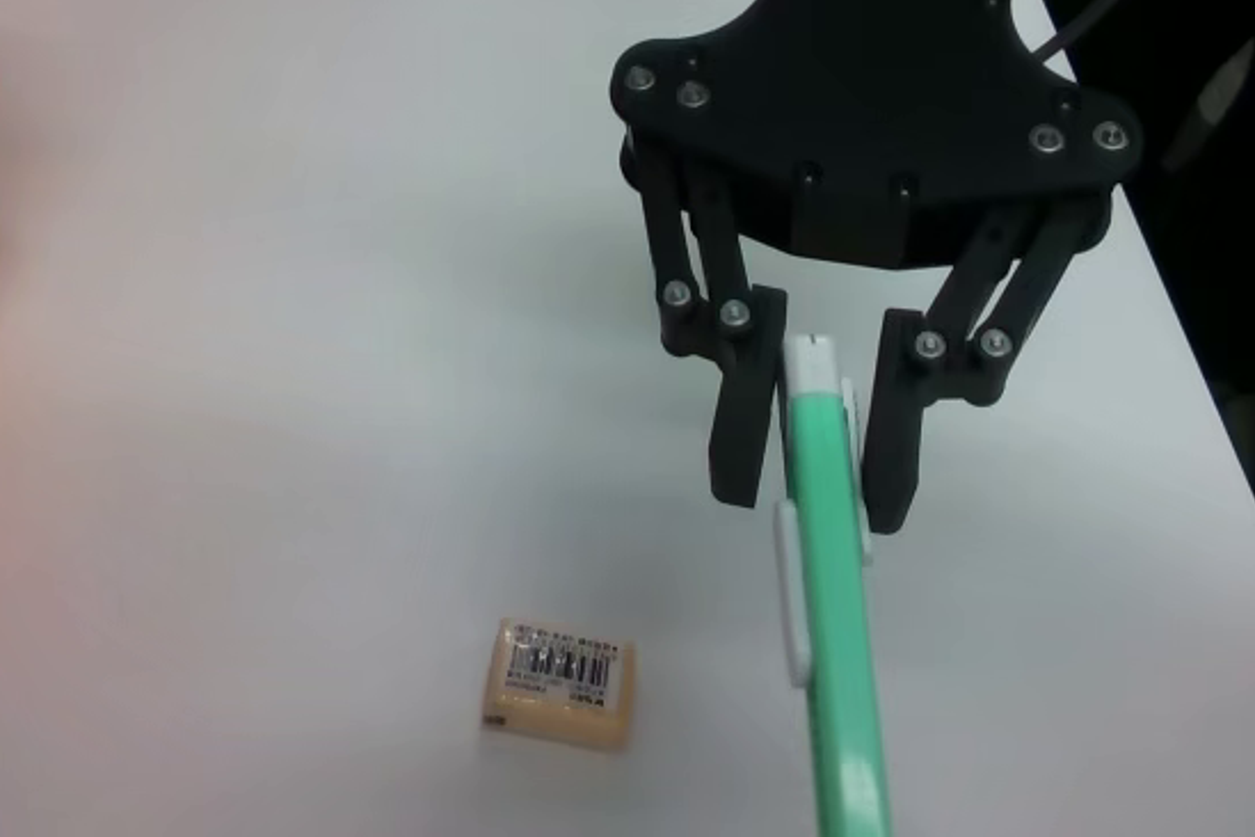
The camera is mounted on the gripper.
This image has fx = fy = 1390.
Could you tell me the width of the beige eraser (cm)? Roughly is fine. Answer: 3
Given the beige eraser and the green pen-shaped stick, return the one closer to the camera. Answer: green pen-shaped stick
